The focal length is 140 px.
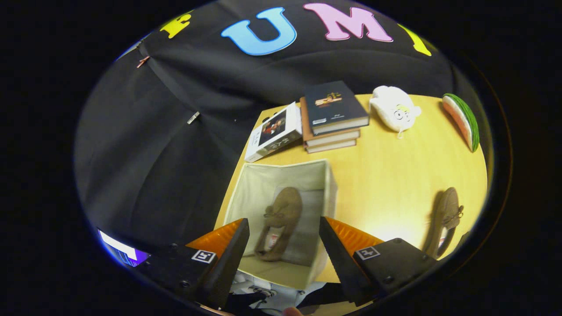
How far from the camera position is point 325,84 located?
489 millimetres

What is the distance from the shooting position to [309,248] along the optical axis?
295 mm

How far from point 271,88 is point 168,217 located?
984mm

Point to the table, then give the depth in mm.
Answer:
[395, 175], 307 mm

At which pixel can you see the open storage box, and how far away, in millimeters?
[330,188], 222 millimeters

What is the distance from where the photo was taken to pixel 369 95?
51.5 cm

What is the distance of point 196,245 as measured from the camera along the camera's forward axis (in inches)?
3.09

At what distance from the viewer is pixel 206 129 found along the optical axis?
2.791 ft

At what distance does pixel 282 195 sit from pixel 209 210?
0.657 metres

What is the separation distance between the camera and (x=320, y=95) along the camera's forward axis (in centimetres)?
44.8

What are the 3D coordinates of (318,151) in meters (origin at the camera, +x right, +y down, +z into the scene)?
(0.112, -0.045, 0.470)

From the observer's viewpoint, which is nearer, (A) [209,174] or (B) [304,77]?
(B) [304,77]

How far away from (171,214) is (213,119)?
73.9 cm

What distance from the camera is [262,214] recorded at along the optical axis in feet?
1.167

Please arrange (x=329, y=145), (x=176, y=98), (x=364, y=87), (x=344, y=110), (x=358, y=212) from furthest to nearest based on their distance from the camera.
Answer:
1. (x=176, y=98)
2. (x=364, y=87)
3. (x=329, y=145)
4. (x=344, y=110)
5. (x=358, y=212)

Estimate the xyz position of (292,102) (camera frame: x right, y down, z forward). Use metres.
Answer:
(0.042, -0.394, 0.739)

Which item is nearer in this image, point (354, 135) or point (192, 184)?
point (354, 135)

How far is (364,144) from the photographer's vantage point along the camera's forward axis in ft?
1.328

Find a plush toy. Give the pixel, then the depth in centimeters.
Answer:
(395,109), 31.4 centimeters

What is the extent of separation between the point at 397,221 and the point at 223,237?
0.368 meters
